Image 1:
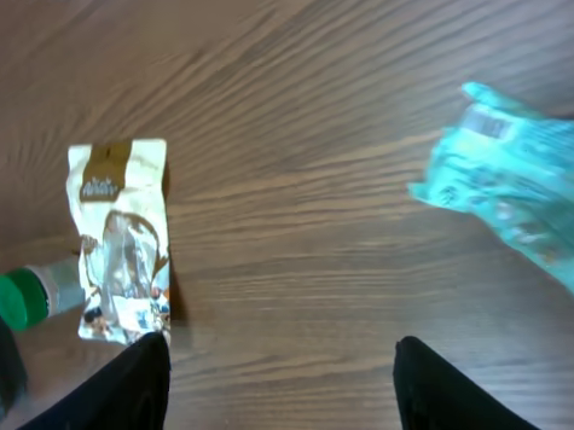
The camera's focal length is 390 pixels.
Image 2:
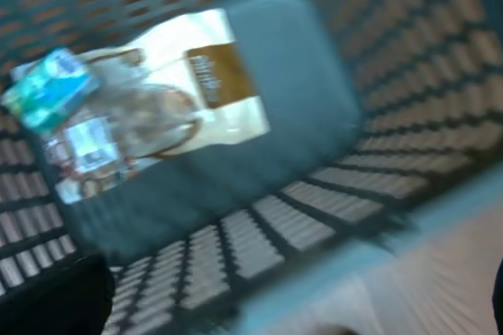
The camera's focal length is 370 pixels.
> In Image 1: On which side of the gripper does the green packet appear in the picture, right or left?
Right.
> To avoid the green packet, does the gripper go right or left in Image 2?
Right.
